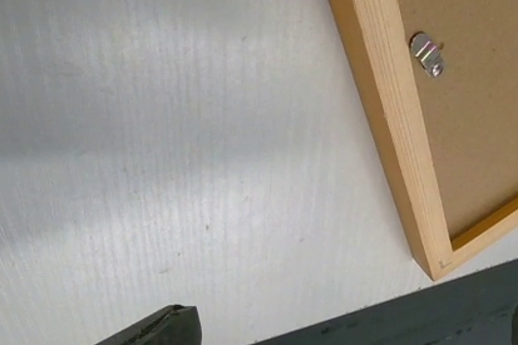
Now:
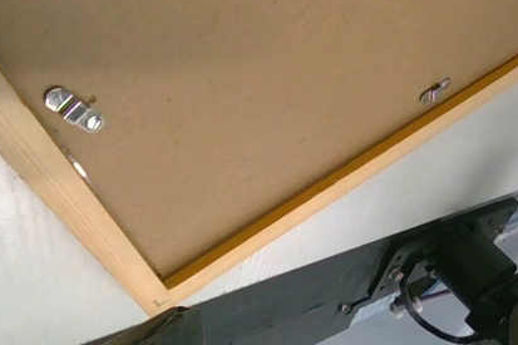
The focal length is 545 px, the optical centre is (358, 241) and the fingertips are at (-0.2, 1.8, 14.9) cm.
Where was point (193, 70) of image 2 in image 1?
out of view
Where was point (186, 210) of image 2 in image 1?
[480, 168]
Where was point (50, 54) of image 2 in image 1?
out of view
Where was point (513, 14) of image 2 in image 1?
out of view
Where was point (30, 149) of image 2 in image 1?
[398, 88]
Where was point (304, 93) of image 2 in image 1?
out of view
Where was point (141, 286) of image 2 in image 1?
[435, 244]
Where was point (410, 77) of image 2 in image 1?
out of view
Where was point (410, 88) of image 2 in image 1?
out of view
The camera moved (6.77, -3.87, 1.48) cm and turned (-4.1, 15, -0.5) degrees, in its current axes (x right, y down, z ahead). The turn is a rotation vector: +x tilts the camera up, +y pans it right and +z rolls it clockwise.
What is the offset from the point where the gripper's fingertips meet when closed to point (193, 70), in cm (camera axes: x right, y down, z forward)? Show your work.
In image 1: out of view, so can't triangulate
Depth: about 19.8 cm
Right of the camera = (x - centre x) * depth / focal length = (193 - 358) * 19.8 / 545 = -6.0 cm
Down from the camera = (y - centre y) * depth / focal length = (70 - 241) * 19.8 / 545 = -6.2 cm
Offset = (right, down, depth) - fingertips = (-6.0, -6.2, 19.8) - (-0.2, 1.8, 14.9) = (-5.8, -8.0, 4.9) cm
Is that point where the fingertips would close? no
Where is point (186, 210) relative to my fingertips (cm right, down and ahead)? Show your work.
In image 1: (480, 168)
Lens distortion: small
Corrected for the turn = (480, 168) rotated by (4.1, -15, 0.5) degrees = (337, 130)
Parallax in x = 337 - 186 = 151 px
Pixels from centre = 337 - 358 = -21 px
Depth = (focal length * move right - pixels from centre * move ahead) / parallax = (545 * 6.77 - (-21) * 1.48) / 151 = (3689.65 - (-31.08)) / 151 = 3720.73 / 151 = 24.6 cm
Right of the camera = (x - centre x) * depth / focal length = (186 - 358) * 24.6 / 545 = -7.8 cm
Down from the camera = (y - centre y) * depth / focal length = (210 - 241) * 24.6 / 545 = -1.4 cm
Offset = (right, down, depth) - fingertips = (-7.8, -1.4, 24.6) - (-0.2, 1.8, 14.9) = (-7.6, -3.2, 9.7) cm
Is that point where the fingertips would close? no
